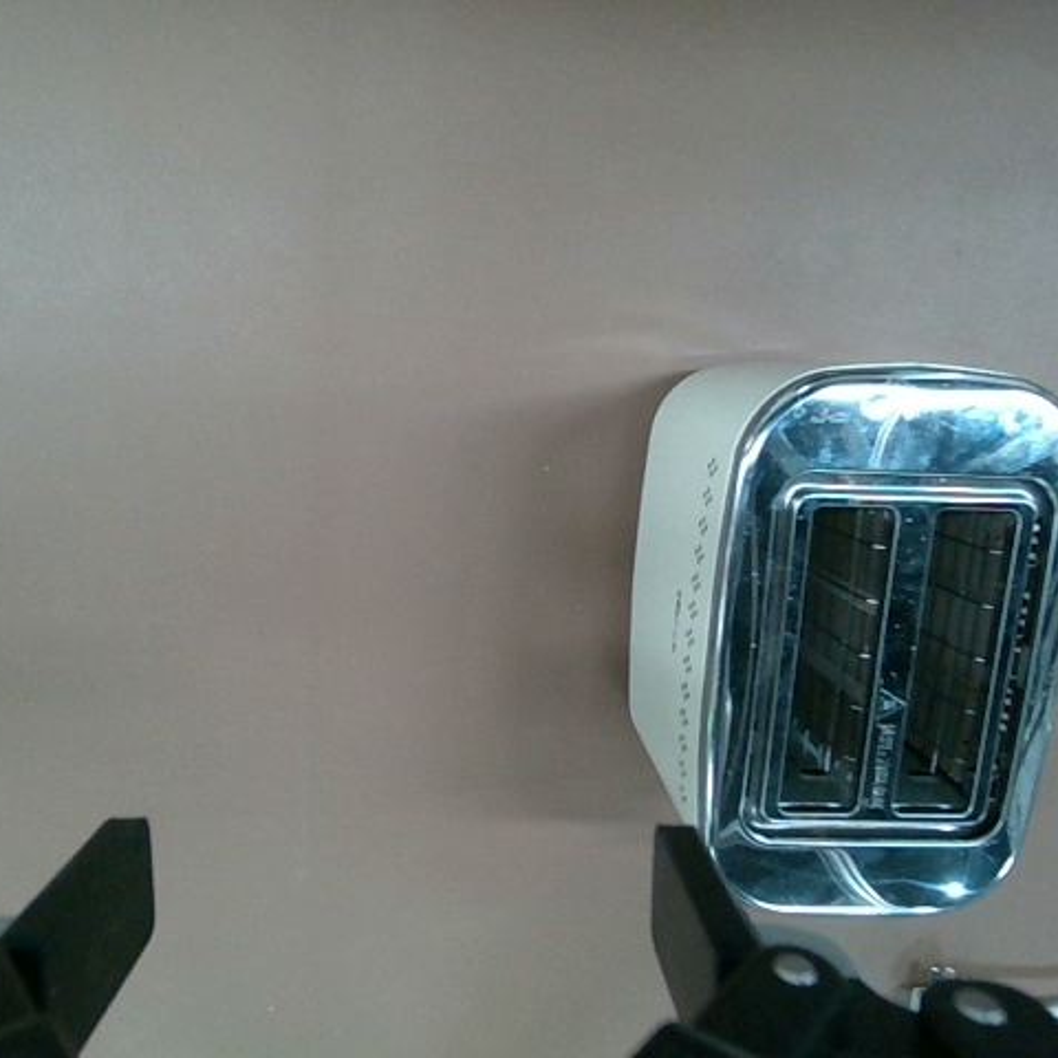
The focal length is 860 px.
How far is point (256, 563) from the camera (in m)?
0.53
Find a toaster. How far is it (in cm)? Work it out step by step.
Pixel: (854, 571)
Edge pixels: (825, 911), (875, 366)
Span in the image = √((875 − 825)² + (911 − 366)²) = 547 px
Physical span ≈ 24.1 cm
Depth = focal length × physical span / span in the image = 860 × 24.1 / 547 = 37.9 cm
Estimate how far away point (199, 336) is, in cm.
50.2
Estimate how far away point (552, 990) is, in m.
0.59
